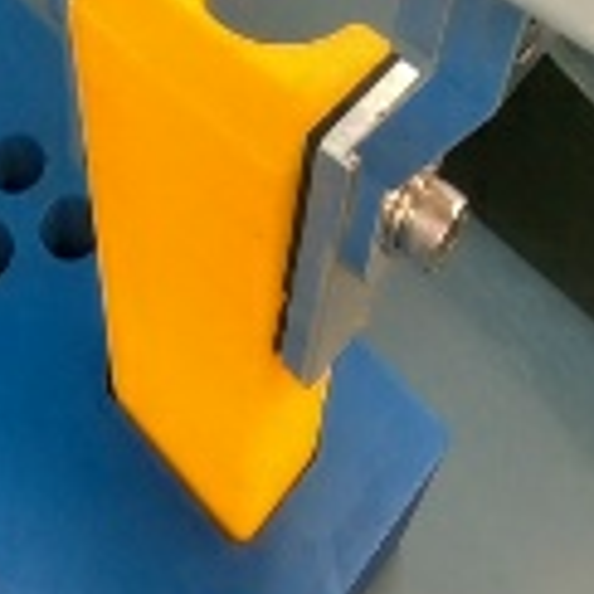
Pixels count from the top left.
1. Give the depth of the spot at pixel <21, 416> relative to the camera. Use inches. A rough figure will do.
7 inches
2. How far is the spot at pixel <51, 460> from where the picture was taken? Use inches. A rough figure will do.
7 inches
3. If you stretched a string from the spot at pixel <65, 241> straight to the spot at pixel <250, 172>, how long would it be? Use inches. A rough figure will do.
5 inches
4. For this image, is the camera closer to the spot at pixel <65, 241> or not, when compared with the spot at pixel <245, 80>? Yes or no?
no
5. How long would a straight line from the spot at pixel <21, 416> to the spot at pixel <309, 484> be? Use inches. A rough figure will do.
3 inches
